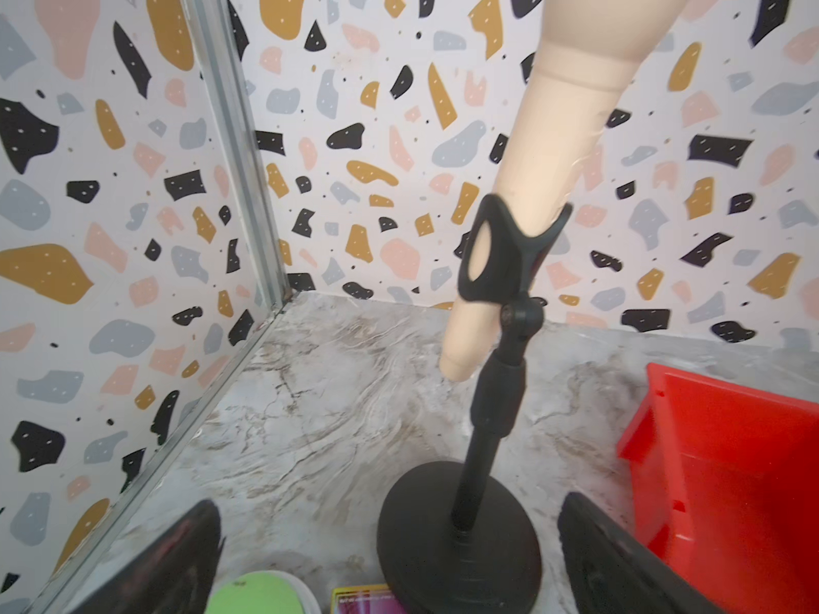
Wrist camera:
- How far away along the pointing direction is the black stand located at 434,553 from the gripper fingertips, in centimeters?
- About 7.6 centimetres along the axis.
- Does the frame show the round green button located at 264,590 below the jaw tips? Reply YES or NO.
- YES.
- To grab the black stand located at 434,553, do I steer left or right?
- Right!
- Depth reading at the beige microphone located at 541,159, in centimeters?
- 14.3 centimetres.
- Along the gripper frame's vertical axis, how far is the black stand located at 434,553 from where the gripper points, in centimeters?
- For the arm to point straight at the black stand located at 434,553, its up/down shift in the gripper's own frame is 13.7 centimetres down.
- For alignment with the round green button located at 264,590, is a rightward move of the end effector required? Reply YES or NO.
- NO
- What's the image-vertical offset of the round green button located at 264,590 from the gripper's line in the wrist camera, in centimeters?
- The round green button located at 264,590 is 14.3 centimetres down.
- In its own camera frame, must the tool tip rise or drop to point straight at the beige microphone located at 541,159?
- The gripper should go up.
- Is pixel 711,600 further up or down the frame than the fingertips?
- In the frame, pixel 711,600 appears further down.
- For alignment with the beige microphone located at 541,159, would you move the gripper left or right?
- Right for the beige microphone located at 541,159.
